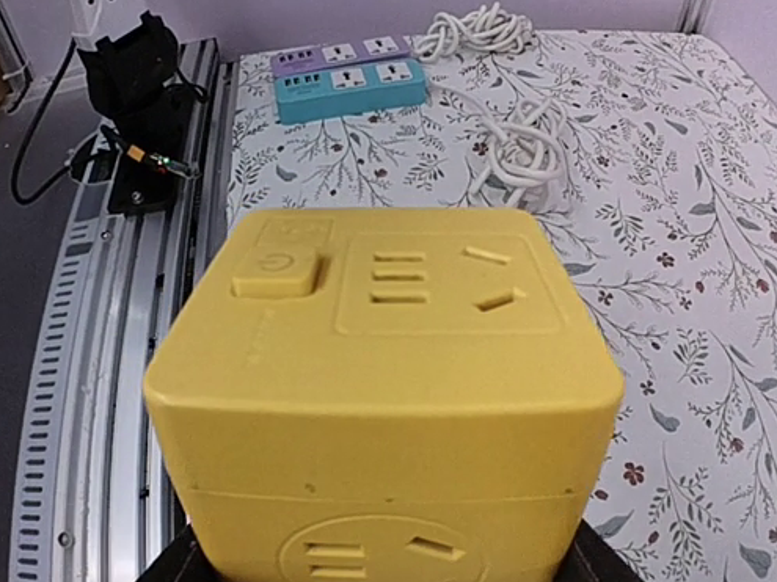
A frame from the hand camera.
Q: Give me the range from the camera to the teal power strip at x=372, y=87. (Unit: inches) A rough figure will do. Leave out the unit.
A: 21
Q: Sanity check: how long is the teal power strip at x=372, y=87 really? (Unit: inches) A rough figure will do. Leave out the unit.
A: 6
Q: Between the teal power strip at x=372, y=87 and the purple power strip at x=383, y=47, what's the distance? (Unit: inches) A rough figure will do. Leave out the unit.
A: 3
